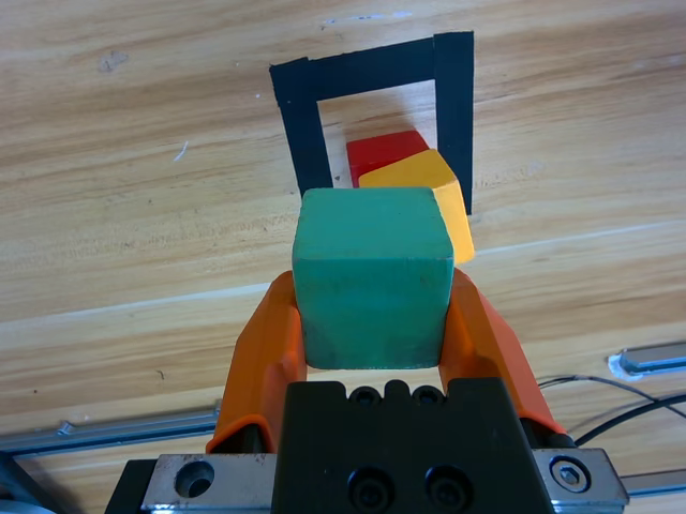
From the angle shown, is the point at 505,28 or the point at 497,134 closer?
the point at 505,28

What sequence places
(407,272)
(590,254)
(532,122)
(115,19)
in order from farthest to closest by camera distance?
(590,254) > (532,122) > (115,19) > (407,272)

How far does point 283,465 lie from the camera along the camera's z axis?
0.064 m

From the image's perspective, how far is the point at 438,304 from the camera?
108 millimetres

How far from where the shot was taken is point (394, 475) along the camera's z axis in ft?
0.205

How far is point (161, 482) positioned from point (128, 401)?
12.33 inches

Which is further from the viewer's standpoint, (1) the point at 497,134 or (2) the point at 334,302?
(1) the point at 497,134

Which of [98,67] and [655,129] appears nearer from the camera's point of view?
[98,67]

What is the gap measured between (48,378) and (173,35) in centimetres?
27.6

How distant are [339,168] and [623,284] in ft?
0.714

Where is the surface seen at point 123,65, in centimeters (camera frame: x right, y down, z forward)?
(-10.9, -9.7, 20.9)

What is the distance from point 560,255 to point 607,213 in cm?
3.8

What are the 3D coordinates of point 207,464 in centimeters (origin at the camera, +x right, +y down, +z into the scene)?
(-2.4, 3.6, 7.4)

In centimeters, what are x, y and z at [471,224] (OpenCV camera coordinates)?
(8.1, -2.3, 26.4)

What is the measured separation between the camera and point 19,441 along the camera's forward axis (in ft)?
1.136

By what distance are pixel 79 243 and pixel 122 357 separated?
0.098m

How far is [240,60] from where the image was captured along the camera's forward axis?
0.209 metres

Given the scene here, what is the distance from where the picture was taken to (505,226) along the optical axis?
0.266m

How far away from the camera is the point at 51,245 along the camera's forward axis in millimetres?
262

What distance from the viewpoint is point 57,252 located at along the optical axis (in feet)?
0.866

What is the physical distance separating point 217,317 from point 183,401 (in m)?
0.097

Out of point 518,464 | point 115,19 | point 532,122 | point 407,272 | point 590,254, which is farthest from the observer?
point 590,254

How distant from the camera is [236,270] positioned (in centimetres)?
27.6
